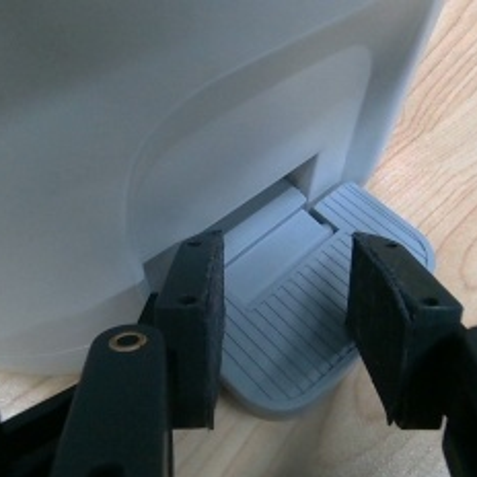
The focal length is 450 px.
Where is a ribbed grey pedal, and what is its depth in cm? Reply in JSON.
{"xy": [288, 344], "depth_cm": 9.8}
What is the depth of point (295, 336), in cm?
9.9
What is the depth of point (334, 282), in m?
0.107
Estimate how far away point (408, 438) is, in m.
0.105
